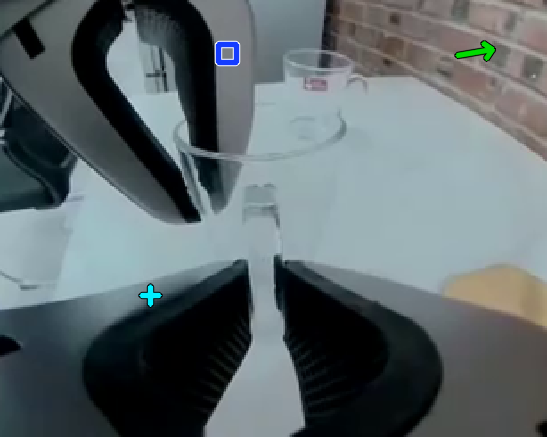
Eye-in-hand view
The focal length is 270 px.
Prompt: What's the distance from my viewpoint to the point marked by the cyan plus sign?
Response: 66 mm

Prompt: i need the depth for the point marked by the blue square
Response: 100 mm

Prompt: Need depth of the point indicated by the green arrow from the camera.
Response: 326 mm

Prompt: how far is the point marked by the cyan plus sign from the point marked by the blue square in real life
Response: 96 mm

